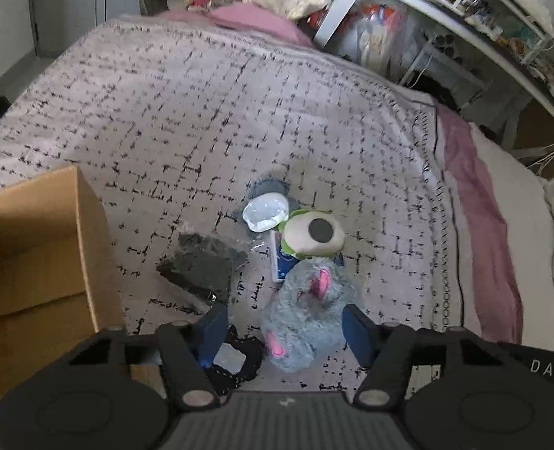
the dark grey cloth at pixel column 203, row 266 observed depth = 26.1 centimeters
distance from camera to the white blanket at pixel column 208, row 122 = 39.2 centimeters
distance from camera to the surface at column 248, row 73 = 47.7 centimeters
the surface at column 454, row 174 camera range = 50.0 centimeters
